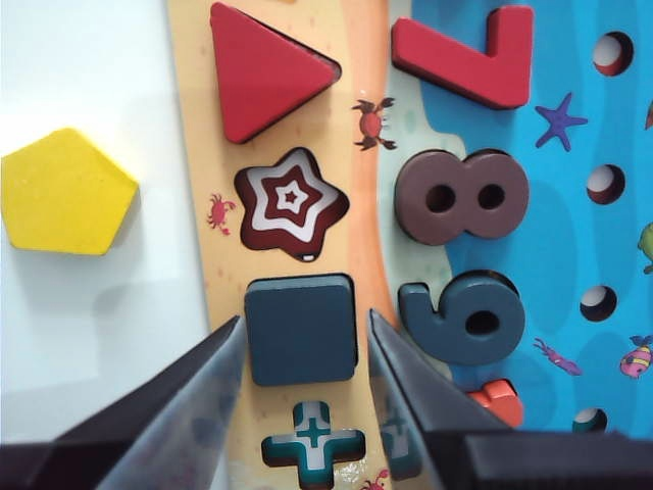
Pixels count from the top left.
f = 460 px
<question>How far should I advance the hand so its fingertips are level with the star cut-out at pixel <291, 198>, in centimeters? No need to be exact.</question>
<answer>2</answer>
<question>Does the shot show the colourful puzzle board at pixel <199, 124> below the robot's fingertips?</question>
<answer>no</answer>
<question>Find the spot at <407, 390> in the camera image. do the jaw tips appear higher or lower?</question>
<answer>higher</answer>
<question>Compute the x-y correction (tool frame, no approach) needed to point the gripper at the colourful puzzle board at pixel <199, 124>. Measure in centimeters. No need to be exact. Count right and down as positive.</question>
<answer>[-3, -5]</answer>
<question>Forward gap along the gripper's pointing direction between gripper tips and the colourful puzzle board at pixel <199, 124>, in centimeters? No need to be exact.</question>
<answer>2</answer>
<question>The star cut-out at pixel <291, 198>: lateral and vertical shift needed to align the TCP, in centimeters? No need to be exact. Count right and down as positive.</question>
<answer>[0, -3]</answer>
